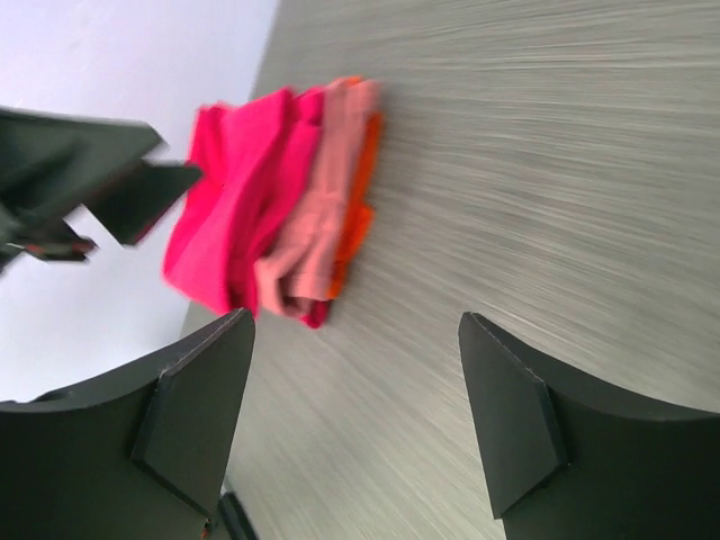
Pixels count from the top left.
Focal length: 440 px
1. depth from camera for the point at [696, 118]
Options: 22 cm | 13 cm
22 cm
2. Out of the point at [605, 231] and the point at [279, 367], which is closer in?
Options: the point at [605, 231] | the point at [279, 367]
the point at [605, 231]
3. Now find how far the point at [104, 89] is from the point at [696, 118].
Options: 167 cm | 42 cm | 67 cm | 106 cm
67 cm
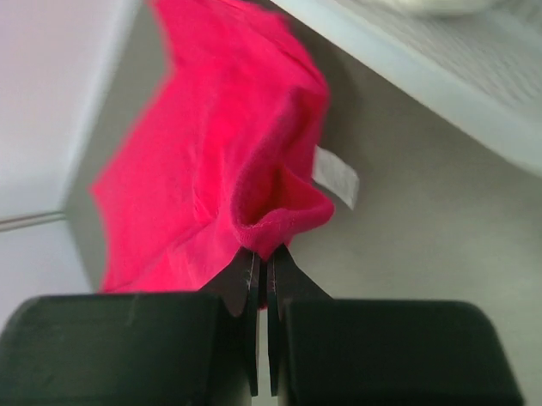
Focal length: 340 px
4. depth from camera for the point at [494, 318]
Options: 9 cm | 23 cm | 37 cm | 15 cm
23 cm
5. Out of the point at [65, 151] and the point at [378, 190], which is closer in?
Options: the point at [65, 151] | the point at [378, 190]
the point at [378, 190]
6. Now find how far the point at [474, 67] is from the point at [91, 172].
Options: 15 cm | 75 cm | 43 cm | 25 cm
75 cm
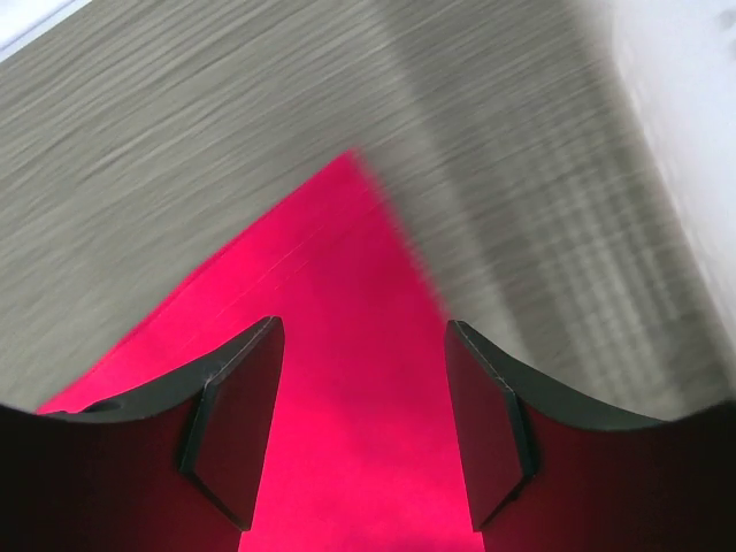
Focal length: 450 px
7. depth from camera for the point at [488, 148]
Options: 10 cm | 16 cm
16 cm
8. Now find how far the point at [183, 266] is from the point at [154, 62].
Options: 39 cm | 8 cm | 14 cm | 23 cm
8 cm
